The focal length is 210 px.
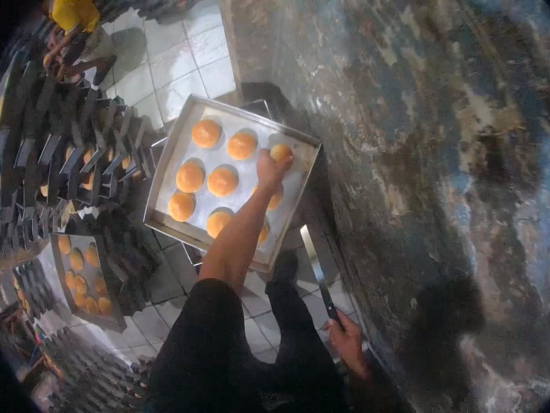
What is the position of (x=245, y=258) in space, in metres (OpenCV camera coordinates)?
(-0.057, 0.099, 0.394)

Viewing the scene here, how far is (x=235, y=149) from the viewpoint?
622mm

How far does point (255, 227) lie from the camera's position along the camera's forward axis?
426mm

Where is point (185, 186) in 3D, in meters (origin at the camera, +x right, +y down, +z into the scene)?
(-0.283, -0.063, 0.624)

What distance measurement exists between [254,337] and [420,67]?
147.7 cm

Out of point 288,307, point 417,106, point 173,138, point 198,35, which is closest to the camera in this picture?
point 417,106

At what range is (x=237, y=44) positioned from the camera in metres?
0.50

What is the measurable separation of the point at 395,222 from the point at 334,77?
334 mm

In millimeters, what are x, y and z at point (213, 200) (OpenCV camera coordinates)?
(-204, -18, 685)

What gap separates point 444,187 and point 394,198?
0.15 m

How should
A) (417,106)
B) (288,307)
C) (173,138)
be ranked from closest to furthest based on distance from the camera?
(417,106) → (173,138) → (288,307)

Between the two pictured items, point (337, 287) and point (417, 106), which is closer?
point (417, 106)

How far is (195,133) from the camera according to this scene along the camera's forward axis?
23.70 inches

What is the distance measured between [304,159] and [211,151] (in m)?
0.31

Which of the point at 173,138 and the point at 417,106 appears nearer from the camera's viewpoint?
the point at 417,106

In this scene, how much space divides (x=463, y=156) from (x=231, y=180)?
1.984 feet

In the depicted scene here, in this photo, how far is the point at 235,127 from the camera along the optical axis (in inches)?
26.08

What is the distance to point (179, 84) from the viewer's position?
1.03 m

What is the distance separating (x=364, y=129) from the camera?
368 millimetres

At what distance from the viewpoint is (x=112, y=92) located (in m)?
0.90

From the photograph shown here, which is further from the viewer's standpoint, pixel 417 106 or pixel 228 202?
pixel 228 202

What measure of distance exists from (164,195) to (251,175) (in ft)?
1.05

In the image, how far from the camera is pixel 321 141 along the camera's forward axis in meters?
0.61
